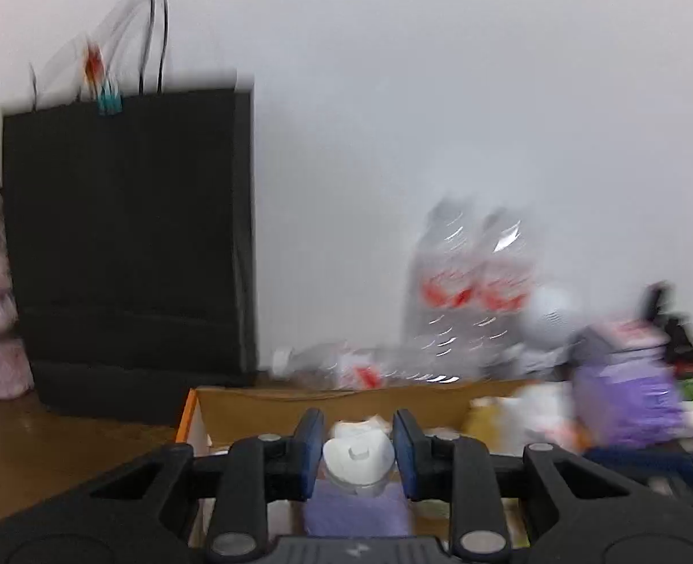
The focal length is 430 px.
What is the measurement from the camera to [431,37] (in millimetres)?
386

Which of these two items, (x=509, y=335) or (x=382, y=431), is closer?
(x=382, y=431)

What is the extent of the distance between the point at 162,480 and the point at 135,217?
30.1cm

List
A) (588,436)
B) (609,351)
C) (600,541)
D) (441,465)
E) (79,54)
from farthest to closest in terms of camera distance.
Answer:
(609,351), (588,436), (79,54), (441,465), (600,541)

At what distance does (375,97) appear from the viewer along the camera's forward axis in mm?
409

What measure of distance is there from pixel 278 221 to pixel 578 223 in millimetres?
367

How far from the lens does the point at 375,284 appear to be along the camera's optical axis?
0.49 metres

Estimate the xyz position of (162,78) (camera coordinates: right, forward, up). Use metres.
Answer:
(-0.191, 0.378, 0.213)

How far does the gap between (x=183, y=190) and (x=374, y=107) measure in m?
0.21

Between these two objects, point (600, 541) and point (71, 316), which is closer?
point (600, 541)

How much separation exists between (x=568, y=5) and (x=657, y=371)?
44.3cm

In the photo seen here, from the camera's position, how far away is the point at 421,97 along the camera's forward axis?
0.41 metres

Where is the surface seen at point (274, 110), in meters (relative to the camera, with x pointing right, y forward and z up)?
(-0.074, 0.407, 0.175)

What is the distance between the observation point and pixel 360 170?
440 mm

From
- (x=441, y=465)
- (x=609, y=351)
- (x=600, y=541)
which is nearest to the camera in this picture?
(x=600, y=541)

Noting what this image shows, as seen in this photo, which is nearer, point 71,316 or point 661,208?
point 71,316

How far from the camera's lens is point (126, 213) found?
1.058 ft

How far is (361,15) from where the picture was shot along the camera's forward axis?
0.37 metres

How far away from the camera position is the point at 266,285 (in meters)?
0.48

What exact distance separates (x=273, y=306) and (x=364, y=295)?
4.19 inches

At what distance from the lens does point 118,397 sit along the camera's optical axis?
1.247ft

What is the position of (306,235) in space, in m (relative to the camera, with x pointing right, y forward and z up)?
(-0.044, 0.463, 0.051)

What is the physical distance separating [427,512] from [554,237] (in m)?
0.36
